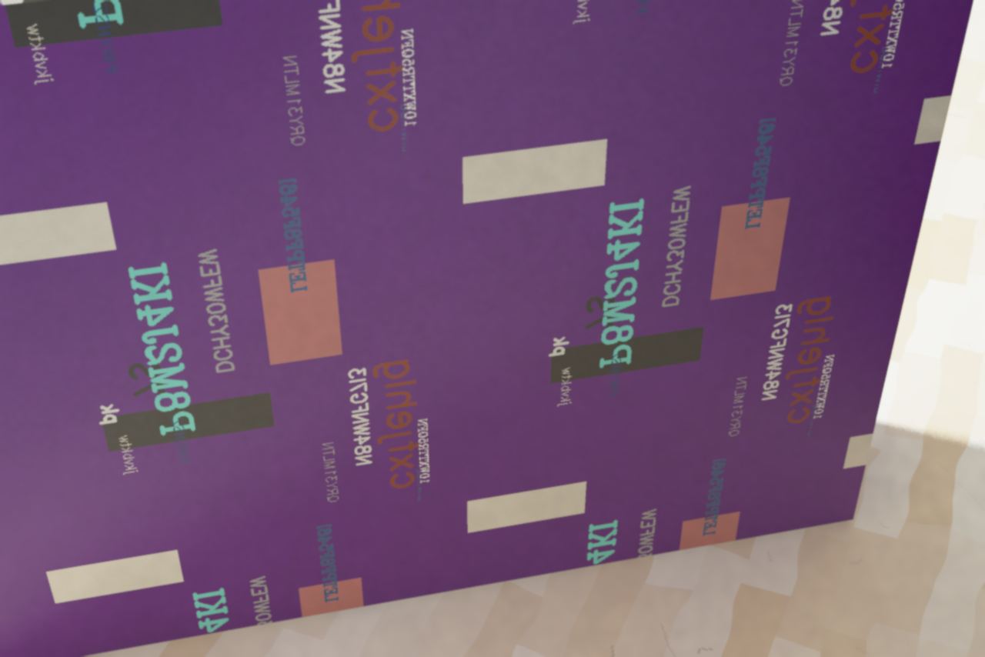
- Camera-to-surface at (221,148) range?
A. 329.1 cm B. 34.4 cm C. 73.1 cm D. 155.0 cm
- B
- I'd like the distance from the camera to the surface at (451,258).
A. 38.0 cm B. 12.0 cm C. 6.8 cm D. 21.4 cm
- A
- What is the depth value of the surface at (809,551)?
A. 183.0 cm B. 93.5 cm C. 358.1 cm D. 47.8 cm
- D
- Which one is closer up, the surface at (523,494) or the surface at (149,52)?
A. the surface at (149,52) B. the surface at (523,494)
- A
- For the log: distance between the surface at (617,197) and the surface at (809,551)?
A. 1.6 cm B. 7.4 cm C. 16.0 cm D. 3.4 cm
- C
